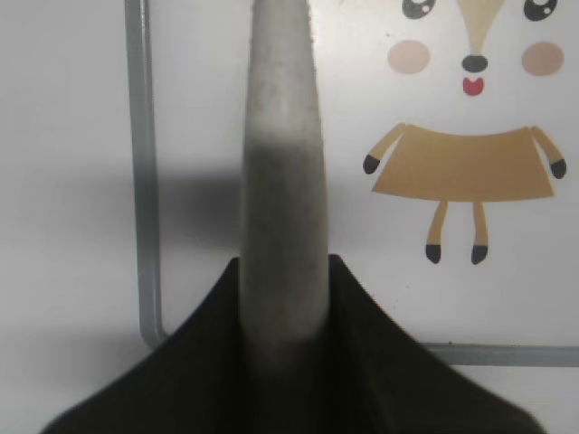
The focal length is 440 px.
Q: How far is the point at (384, 364) from where the picture was taken? A rough figure will do.
A: The point at (384, 364) sits about 3 inches away.
Q: Say the depth of the point at (393, 135). A rough figure will do.
A: 6 inches or so.
Q: Tell me the distance between the camera and the point at (176, 259). A rough figure will do.
A: Depth: 6 inches.
Q: From the camera, how far is the point at (469, 24)? A rough figure will do.
A: The depth is 6 inches.
Q: how far is the point at (393, 135) from the point at (384, 364) in real life
A rough figure will do.
A: ~4 inches
Q: Distance of the point at (362, 231) from the lens? A rough figure will do.
A: Approximately 6 inches.
Q: distance camera the point at (212, 119)
A rough figure will do.
A: The point at (212, 119) sits about 6 inches away.
Q: So how far away from us is the point at (373, 197) in this picture? A rough figure will do.
A: Maybe 6 inches.
